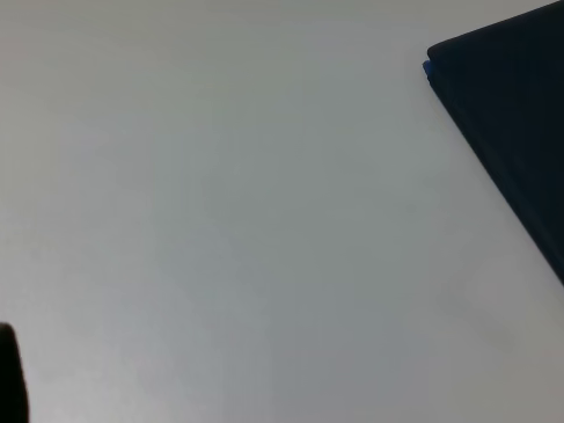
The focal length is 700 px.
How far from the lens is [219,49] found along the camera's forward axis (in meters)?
0.472

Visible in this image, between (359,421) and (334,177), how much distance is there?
0.459 ft

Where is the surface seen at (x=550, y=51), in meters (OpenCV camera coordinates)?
(0.167, -0.099, 0.439)

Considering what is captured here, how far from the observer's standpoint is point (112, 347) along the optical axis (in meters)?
0.371

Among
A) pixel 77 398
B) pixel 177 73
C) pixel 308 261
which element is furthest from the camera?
pixel 177 73

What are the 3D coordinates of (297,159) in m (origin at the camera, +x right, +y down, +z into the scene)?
(0.009, -0.032, 0.424)

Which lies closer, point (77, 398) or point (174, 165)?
point (77, 398)

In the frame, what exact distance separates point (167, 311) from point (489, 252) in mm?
177

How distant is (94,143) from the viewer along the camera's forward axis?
1.436 feet

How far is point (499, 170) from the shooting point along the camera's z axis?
0.405 m

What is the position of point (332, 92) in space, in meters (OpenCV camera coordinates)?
(0.033, -0.076, 0.448)

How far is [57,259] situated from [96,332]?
0.052 meters

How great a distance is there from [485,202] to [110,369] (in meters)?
0.224

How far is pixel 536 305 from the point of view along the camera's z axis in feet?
1.217

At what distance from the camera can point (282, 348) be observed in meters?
0.366

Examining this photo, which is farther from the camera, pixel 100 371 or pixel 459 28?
pixel 459 28

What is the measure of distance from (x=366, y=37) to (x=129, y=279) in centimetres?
22.4

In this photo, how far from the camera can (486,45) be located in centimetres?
44.3

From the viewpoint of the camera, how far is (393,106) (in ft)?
1.446

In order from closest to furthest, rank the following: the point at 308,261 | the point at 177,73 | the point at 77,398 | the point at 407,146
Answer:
the point at 77,398
the point at 308,261
the point at 407,146
the point at 177,73

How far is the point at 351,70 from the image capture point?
1.499 ft

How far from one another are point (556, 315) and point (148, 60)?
296 millimetres

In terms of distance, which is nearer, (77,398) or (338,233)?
(77,398)
